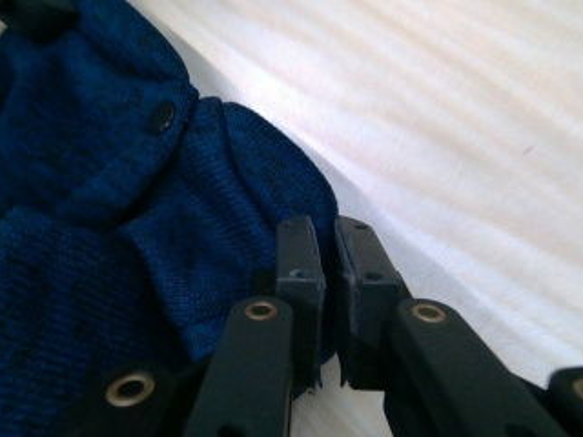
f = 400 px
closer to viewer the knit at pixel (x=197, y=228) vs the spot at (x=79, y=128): knit at pixel (x=197, y=228)
